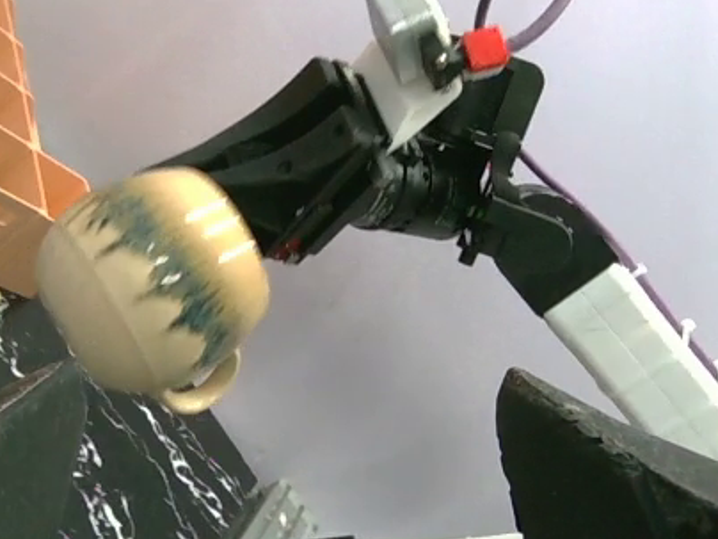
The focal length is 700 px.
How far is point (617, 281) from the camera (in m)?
0.410
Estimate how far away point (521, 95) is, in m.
0.400
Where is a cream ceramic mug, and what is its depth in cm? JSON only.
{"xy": [151, 278], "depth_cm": 28.8}
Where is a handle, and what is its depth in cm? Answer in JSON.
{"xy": [194, 399], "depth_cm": 34.7}
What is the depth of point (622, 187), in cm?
68.6
